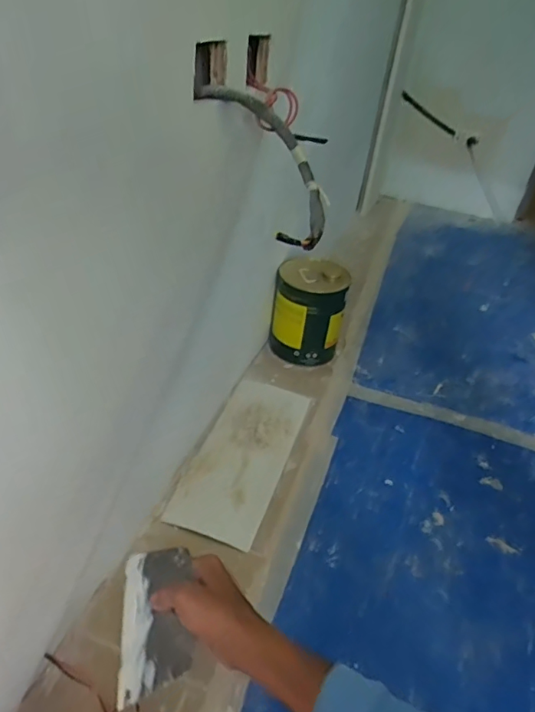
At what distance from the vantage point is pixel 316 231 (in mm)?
572

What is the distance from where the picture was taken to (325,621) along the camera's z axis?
73.4 cm

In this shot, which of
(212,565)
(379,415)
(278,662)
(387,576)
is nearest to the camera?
(278,662)

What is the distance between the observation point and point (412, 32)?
2120mm

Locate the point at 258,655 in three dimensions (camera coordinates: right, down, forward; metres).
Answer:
(-0.008, 0.262, 0.449)

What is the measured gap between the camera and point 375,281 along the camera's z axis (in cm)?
162.4

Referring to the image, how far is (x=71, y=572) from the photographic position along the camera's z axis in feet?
1.879

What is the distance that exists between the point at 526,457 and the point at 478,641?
0.445m

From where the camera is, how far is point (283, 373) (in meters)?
1.185

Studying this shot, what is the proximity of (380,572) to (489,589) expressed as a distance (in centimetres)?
17.3

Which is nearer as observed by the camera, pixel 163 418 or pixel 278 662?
pixel 278 662

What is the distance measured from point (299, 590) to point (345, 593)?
6.9 centimetres

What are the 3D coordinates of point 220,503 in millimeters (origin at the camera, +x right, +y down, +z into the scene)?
(-80, 251, 876)

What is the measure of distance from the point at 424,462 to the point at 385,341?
0.442 metres

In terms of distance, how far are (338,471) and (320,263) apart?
494 mm

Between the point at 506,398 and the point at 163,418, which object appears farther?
the point at 506,398

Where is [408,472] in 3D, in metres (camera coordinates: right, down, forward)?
(0.269, 0.222, 0.978)

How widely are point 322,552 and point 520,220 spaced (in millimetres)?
1977

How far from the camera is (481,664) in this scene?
2.318 feet

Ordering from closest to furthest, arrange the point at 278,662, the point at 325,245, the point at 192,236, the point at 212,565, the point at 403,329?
1. the point at 278,662
2. the point at 212,565
3. the point at 192,236
4. the point at 403,329
5. the point at 325,245

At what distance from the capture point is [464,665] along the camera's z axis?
2.305ft

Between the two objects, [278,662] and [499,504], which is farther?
[499,504]

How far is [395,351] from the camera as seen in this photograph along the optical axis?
1.329m
